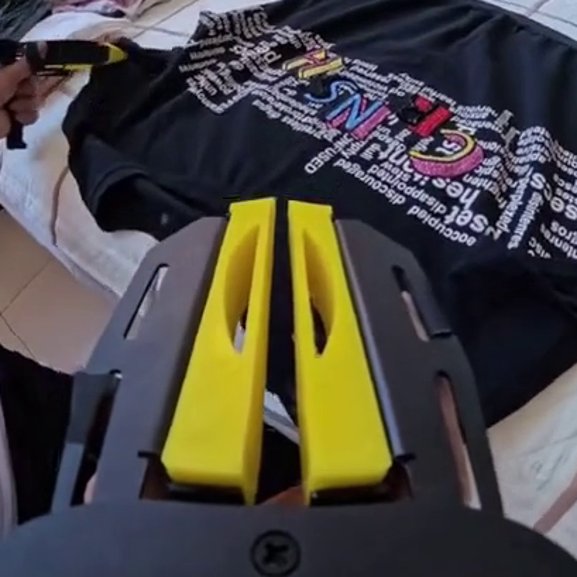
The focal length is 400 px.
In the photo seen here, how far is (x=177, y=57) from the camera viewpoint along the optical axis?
0.48m

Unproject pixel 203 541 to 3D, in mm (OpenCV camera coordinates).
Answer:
(-12, 35, 48)

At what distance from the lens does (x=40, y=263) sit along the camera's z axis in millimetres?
1224

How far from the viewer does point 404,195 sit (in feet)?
1.09

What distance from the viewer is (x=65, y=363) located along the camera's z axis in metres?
1.01

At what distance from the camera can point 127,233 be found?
1.265 feet

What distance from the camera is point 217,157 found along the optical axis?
385mm

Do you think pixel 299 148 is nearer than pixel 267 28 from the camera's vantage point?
Yes

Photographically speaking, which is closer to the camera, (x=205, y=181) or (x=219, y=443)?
(x=219, y=443)

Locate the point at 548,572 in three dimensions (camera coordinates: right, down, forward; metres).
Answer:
(0.038, 0.042, 0.042)

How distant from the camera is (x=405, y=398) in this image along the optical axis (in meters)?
0.07

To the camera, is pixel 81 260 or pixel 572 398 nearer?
pixel 572 398

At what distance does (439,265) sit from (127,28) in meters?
0.66

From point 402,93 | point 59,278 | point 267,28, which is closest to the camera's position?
point 402,93

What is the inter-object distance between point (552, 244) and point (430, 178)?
0.12 meters

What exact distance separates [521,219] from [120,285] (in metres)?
0.40

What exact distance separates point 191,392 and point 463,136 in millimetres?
383

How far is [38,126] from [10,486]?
0.48 m

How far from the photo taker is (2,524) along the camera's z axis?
22.6 centimetres

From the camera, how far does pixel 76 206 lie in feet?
1.39

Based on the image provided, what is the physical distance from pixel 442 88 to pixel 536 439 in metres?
0.38

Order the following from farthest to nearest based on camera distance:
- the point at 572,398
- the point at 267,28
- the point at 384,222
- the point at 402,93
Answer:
the point at 267,28
the point at 402,93
the point at 384,222
the point at 572,398

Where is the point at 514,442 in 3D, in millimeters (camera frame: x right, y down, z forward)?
(157, 109, 240)
